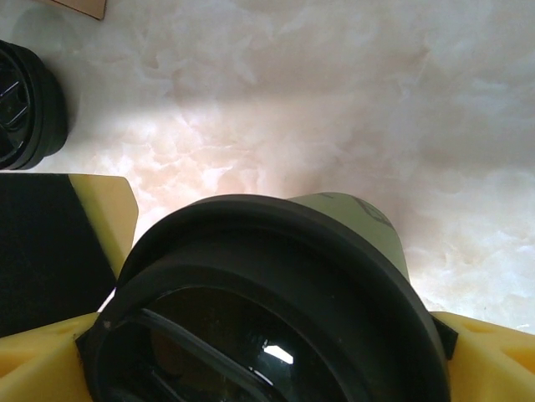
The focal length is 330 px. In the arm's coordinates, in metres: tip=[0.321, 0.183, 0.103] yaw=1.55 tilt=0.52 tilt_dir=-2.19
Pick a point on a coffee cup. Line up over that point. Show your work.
Coffee cup: pixel (284, 276)
Going straight down, the gripper lands at: (269, 329)
Gap right in the picture ≈ 0.014 m
Gap up in the picture ≈ 0.026 m
Picture right, in the arm's axes = (cos(yaw), sin(yaw)) = (cos(1.55), sin(1.55)) = (0.021, 1.000)
Picture up, in the arm's axes = (-sin(yaw), cos(yaw)) = (-1.000, 0.021)
Move = gap right × picture right + gap up × picture up = 0.014 × (0.021, 1.000) + 0.026 × (-1.000, 0.021) = (-0.026, 0.015) m
New position = tip + move = (0.321, 0.183) + (-0.026, 0.015) = (0.295, 0.198) m
Length of the move = √((-0.026)² + 0.015²) = 0.030 m
Lined up already (within 0.02 m)? 0.030 ≥ 0.02, so no
